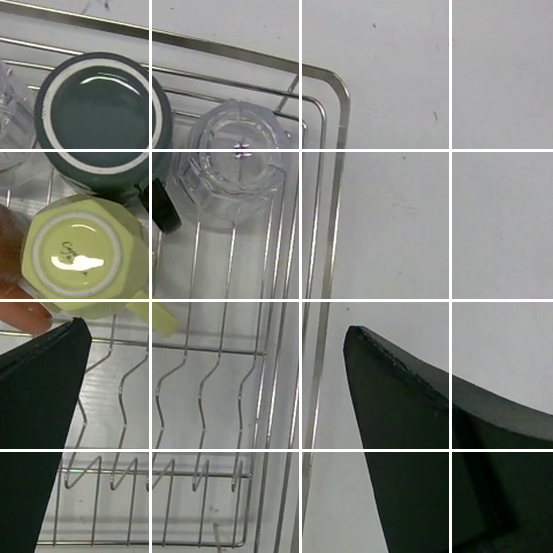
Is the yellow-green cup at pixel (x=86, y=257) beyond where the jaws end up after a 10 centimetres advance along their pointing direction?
no
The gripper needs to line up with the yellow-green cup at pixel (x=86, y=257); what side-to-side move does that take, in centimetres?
7.6 centimetres left
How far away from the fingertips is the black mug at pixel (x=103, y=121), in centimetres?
about 18.3 centimetres
